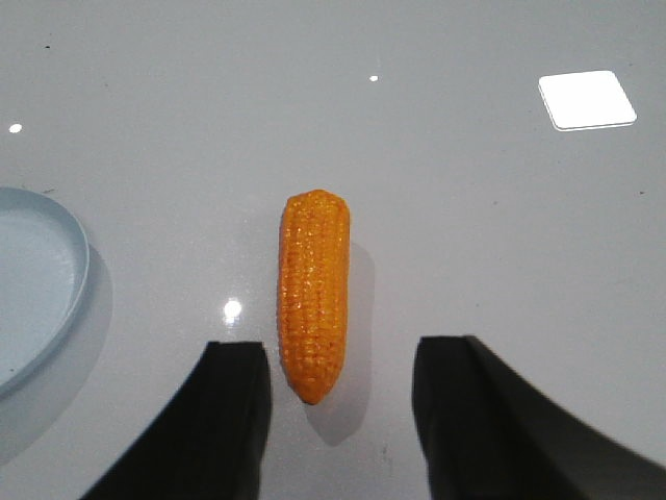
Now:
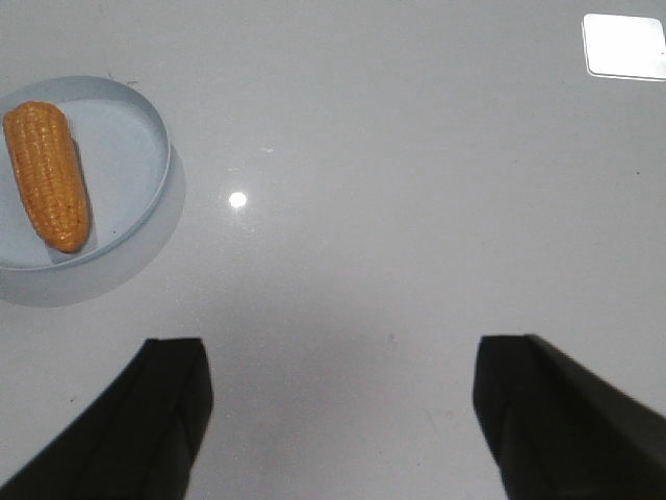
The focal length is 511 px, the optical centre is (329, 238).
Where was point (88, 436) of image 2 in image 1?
on the gripper
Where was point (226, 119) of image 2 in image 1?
[159, 219]
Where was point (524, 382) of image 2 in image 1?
on the gripper
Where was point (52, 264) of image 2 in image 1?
out of view
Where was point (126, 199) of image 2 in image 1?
[36, 327]
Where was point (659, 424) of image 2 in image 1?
on the gripper
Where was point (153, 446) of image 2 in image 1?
on the gripper
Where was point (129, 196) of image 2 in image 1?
[40, 323]
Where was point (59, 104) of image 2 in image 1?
out of view
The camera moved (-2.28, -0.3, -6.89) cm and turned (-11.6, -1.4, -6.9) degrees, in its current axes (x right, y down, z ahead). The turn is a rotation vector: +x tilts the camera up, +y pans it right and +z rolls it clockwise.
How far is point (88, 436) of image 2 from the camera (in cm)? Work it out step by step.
In image 1: it moves with the camera, so can't triangulate
Estimated depth ≈ 8.1 cm
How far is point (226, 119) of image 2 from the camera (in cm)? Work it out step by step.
In image 1: (159, 219)
Lens distortion: small
Corrected for the turn = (159, 219) rotated by (11.6, 1.4, 6.9) degrees = (177, 94)
Disparity in x = 177 - 226 = -49 px
Pixels from centre = 177 - 329 = -152 px
Depth = (focal length * move right - pixels from centre * move ahead) / disparity = (511 * (-2.28) - (-152) * (-6.89)) / (-49) = (-1165.08 - 1047.28) / (-49) = -2212.36 / (-49) = 45.2 cm
